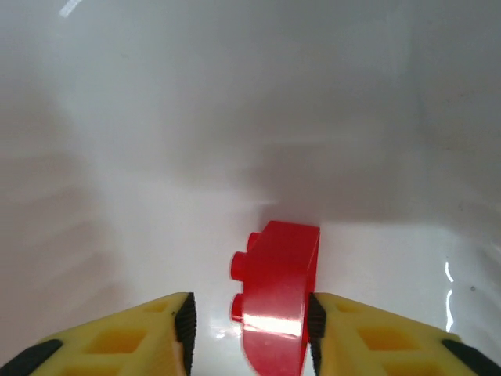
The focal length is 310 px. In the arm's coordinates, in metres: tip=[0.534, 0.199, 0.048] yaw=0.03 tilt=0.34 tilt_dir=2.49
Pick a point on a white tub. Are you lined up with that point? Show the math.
White tub: pixel (156, 117)
Spot straight below the gripper: (252, 307)
Gap right in the image ~ -0.044 m
Gap up in the image ~ 0.055 m
Image right, in the arm's axes = (cos(yaw), sin(yaw)) = (cos(0.03), sin(0.03)) = (1.000, 0.030)
Image up, in the arm's axes = (-sin(yaw), cos(yaw)) = (-0.030, 1.000)
Move = gap right * image right + gap up * image up = -0.044 * (1.000, 0.030) + 0.055 * (-0.030, 1.000) = (-0.046, 0.054) m
New position = tip + move = (0.534, 0.199) + (-0.046, 0.054) = (0.488, 0.253) m
Length of the move = sqrt((-0.046)**2 + 0.054**2) = 0.071 m
Lined up (within 0.02 m)? 0.071 >= 0.02, so no
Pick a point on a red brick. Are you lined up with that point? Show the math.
Red brick: pixel (278, 298)
Spot straight below the gripper: (252, 307)
Gap right in the image ~ 0.008 m
Gap up in the image ~ 0.006 m
Image right, in the arm's axes = (cos(yaw), sin(yaw)) = (cos(0.03), sin(0.03)) = (1.000, 0.030)
Image up, in the arm's axes = (-sin(yaw), cos(yaw)) = (-0.030, 1.000)
Move = gap right * image right + gap up * image up = 0.008 * (1.000, 0.030) + 0.006 * (-0.030, 1.000) = (0.008, 0.006) m
New position = tip + move = (0.534, 0.199) + (0.008, 0.006) = (0.542, 0.205) m
Length of the move = sqrt(0.008**2 + 0.006**2) = 0.010 m
Lined up (within 0.02 m)? 0.010 < 0.02, so yes
